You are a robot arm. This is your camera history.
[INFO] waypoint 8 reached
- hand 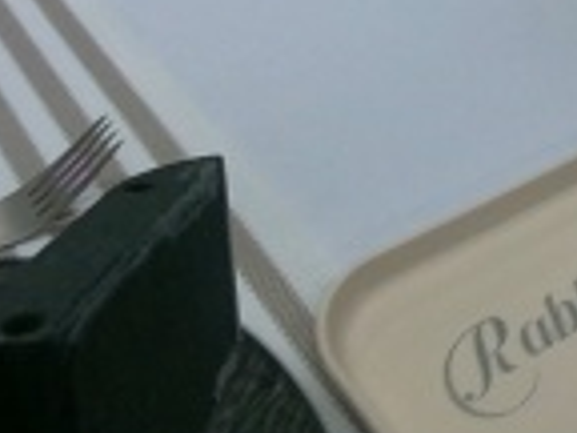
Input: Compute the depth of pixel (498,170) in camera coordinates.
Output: Around 33.9 centimetres.
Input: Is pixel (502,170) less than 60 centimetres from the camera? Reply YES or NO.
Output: YES.
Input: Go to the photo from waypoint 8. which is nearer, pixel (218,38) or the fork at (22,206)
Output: The fork at (22,206).
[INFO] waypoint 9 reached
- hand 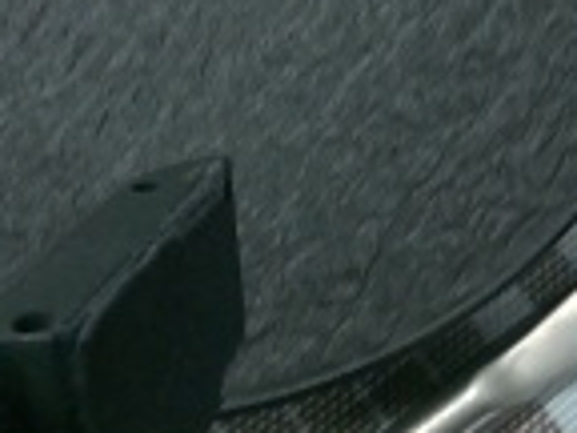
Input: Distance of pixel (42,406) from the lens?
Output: Around 7.3 centimetres.
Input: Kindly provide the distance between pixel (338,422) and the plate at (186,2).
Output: Around 9.6 centimetres.
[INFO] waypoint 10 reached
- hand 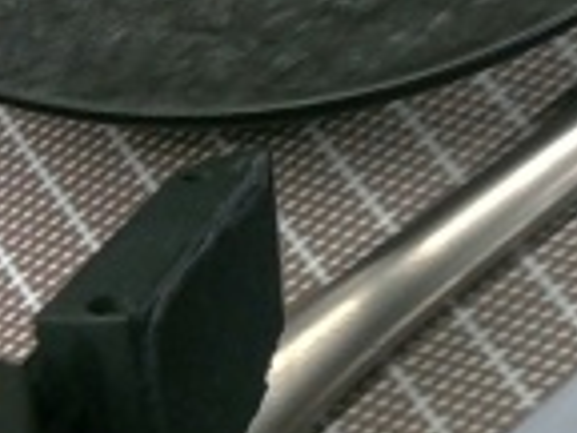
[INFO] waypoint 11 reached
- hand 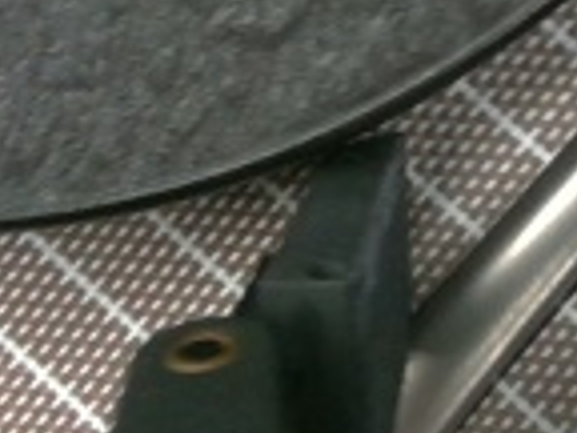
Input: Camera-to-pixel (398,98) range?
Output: Around 8.7 centimetres.
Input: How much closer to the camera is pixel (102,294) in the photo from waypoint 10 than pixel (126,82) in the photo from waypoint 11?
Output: 2.3 centimetres.
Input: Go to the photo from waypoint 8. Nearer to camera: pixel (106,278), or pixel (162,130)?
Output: Pixel (106,278).
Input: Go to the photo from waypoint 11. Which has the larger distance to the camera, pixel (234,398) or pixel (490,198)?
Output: Pixel (490,198).
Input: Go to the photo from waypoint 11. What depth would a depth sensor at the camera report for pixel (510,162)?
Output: Around 10.6 centimetres.
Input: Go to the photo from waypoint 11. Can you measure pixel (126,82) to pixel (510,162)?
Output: Around 4.6 centimetres.
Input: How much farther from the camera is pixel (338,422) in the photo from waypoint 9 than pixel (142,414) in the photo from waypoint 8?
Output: 8.9 centimetres.
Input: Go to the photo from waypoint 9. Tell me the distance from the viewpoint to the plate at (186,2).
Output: Around 19.8 centimetres.
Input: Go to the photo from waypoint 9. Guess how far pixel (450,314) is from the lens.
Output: Around 14.8 centimetres.
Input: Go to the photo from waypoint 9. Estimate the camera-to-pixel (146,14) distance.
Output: Around 19.9 centimetres.
